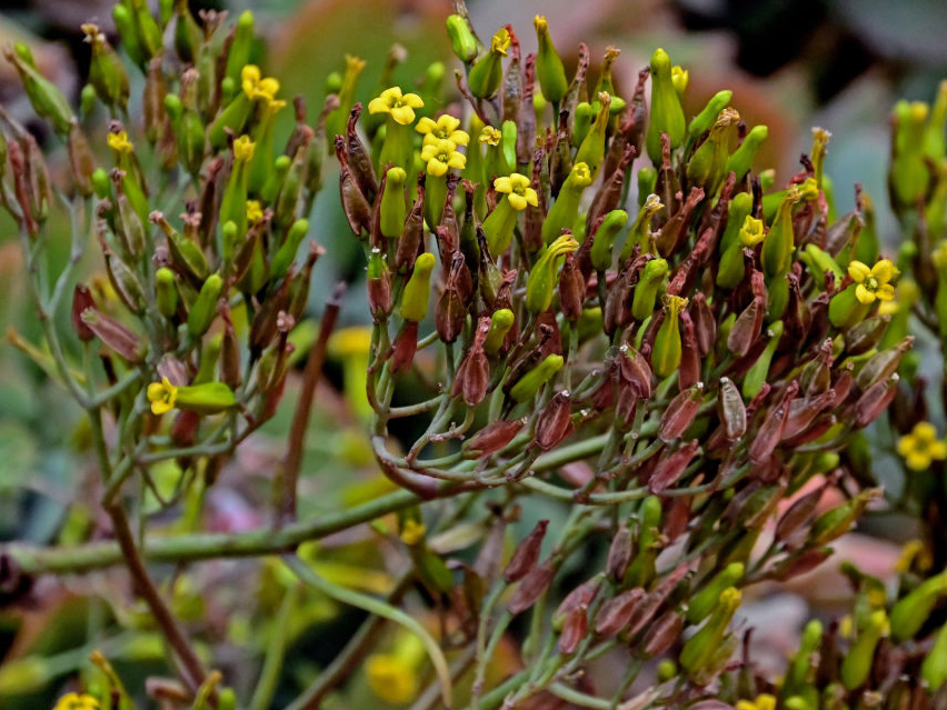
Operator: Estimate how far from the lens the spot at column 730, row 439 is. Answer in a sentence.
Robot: The spot at column 730, row 439 appears at a camera distance of 27.4cm.
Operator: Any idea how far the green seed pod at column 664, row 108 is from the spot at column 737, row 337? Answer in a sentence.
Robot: Measured point to point, the green seed pod at column 664, row 108 and the spot at column 737, row 337 are 3.2cm apart.
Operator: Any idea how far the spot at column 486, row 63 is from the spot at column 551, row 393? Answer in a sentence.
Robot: Taking depth into account, the spot at column 486, row 63 and the spot at column 551, row 393 are 4.3cm apart.
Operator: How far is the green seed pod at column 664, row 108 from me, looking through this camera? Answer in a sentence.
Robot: The green seed pod at column 664, row 108 has a depth from the camera of 28.1cm.
